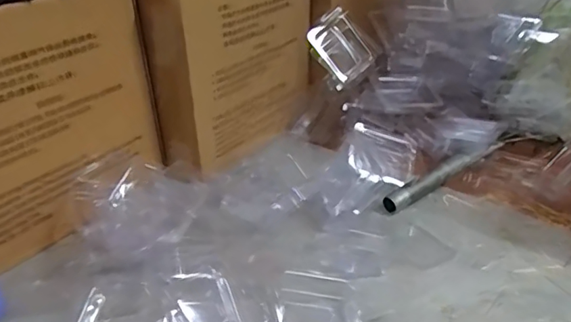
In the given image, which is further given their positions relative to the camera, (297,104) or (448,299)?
(297,104)

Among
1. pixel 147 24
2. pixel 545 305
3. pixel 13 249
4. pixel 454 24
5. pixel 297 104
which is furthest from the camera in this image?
pixel 297 104

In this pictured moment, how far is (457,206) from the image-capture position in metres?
0.653

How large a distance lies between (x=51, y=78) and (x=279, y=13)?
34.4cm

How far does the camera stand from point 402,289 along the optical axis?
0.535 metres

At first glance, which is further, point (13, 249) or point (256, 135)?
point (256, 135)

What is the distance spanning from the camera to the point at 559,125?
794 millimetres

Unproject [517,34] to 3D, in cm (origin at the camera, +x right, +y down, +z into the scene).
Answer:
(35.6, -19.3, 79.6)

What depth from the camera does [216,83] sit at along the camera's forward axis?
0.688m

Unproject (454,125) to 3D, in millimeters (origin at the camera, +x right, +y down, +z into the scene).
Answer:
(260, -54, 788)

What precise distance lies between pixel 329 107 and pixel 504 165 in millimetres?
268

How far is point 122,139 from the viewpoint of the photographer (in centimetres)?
66.4

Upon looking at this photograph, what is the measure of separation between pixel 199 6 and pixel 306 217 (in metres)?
0.286

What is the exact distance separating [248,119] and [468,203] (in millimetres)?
333

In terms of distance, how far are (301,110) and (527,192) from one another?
37.4 cm

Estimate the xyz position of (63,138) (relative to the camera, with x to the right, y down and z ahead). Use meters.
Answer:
(-0.264, -0.026, 0.596)

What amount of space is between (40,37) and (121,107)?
14.0 centimetres

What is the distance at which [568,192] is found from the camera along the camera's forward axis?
663 mm

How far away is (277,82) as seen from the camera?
0.807m

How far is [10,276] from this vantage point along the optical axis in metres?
0.561

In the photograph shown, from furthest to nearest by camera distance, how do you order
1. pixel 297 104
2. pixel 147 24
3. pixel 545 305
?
1. pixel 297 104
2. pixel 147 24
3. pixel 545 305

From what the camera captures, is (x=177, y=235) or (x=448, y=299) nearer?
(x=448, y=299)

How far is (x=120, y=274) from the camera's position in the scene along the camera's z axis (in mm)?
539
